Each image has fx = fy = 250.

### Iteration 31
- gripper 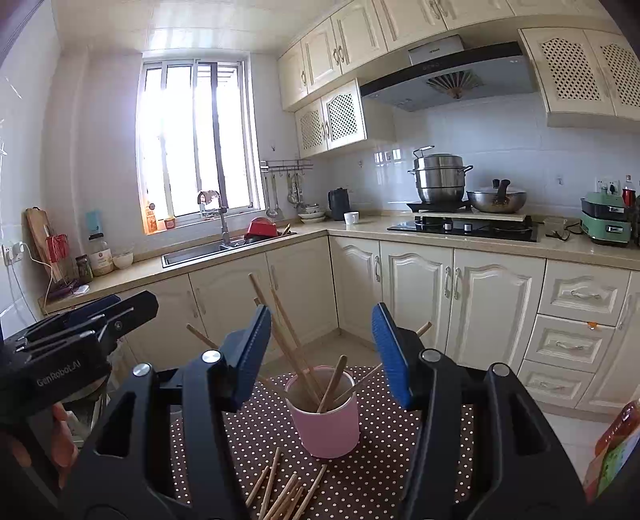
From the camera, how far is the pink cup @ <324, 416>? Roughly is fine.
about 0.2 meters
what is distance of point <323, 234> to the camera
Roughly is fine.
about 1.7 meters

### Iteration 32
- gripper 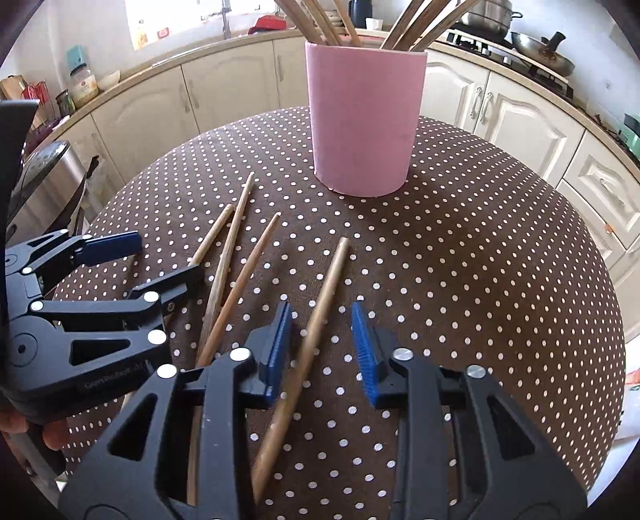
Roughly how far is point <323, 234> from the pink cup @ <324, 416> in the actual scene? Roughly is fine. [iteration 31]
about 1.5 meters
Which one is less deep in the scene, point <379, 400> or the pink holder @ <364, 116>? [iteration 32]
point <379, 400>

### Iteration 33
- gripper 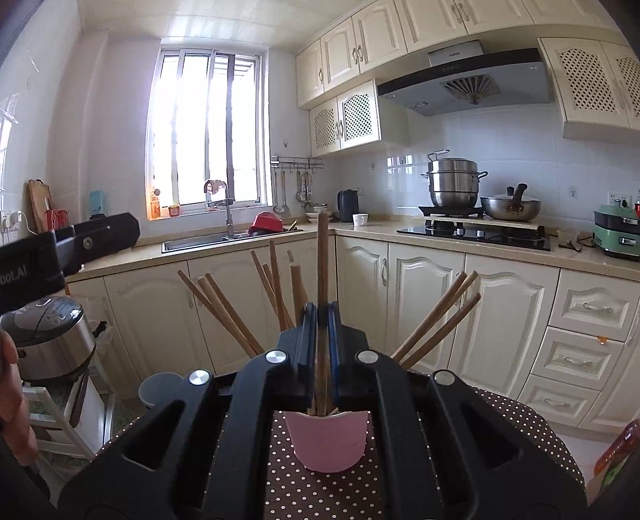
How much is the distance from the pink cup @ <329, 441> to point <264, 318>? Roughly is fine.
about 1.3 meters
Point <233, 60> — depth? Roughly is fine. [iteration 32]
about 0.9 meters
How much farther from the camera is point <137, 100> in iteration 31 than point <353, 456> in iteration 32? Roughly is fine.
1.1 meters
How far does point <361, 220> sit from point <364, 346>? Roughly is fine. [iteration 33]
about 1.6 meters
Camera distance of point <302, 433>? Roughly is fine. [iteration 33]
about 0.2 meters
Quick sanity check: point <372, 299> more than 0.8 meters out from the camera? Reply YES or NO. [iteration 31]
YES
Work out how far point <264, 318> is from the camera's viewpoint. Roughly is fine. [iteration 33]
about 1.4 meters
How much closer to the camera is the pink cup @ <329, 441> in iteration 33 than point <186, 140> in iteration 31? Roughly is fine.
1.5 meters
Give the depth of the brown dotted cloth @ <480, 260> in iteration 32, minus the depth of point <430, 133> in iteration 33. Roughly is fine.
-1.3 meters
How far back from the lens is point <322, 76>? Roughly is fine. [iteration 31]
about 1.5 meters
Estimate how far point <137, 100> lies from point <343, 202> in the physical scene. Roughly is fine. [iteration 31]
about 2.0 meters
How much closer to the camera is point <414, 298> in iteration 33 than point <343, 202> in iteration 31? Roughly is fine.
0.9 meters
